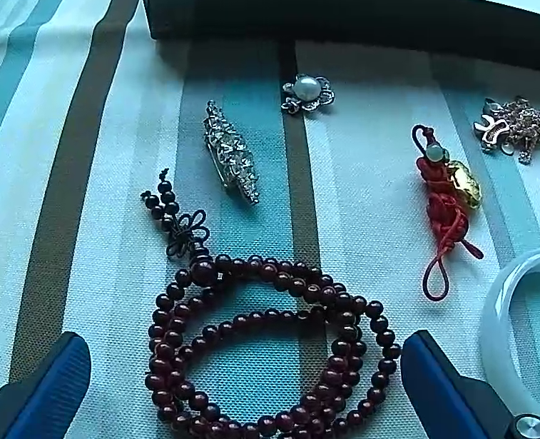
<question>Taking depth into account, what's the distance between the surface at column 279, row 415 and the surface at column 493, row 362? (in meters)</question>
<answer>Straight line: 0.068 meters.</answer>
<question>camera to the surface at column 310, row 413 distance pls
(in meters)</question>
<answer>Roughly 0.107 meters.</answer>
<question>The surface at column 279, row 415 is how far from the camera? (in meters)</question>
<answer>Around 0.104 meters.</answer>
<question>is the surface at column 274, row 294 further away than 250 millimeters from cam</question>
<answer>No</answer>
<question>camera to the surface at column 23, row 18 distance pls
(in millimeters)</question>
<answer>About 203 millimeters from the camera.</answer>
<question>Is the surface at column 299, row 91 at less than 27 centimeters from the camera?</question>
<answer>Yes</answer>
